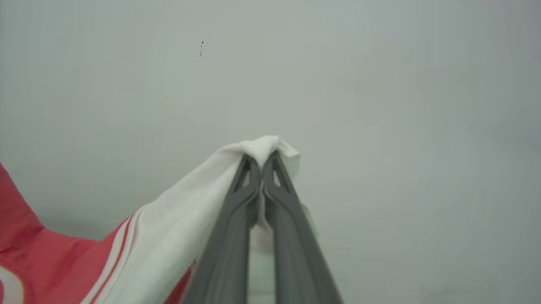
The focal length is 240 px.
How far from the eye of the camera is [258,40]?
0.525 m

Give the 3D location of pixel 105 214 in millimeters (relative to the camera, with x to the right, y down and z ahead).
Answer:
(-509, 192, 712)

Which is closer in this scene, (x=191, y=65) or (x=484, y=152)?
(x=484, y=152)

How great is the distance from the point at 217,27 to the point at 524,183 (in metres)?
0.703

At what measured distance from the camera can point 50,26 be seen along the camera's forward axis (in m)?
0.656

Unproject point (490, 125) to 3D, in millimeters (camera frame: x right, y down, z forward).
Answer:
(406, -49, 440)

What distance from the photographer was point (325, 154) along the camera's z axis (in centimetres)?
52.5

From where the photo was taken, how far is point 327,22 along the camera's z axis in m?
0.485

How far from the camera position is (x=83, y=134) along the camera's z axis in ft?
2.248

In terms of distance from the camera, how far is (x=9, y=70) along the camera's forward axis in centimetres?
72.2

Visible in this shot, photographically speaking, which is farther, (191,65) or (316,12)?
(191,65)

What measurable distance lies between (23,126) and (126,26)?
0.547 meters

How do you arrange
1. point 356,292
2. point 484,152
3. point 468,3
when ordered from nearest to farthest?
point 468,3 → point 484,152 → point 356,292

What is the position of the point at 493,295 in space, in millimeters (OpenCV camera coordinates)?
(456, 294, 487)

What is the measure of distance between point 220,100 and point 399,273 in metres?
0.556

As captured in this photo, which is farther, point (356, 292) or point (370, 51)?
point (356, 292)

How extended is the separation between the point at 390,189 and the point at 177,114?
52.2 cm

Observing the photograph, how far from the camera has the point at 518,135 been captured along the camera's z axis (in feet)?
1.412

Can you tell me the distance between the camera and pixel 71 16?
0.633m

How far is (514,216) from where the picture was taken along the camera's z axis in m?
0.458

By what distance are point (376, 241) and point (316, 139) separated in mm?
254

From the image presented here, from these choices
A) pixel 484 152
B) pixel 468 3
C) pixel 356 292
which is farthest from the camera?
pixel 356 292

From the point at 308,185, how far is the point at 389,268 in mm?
248
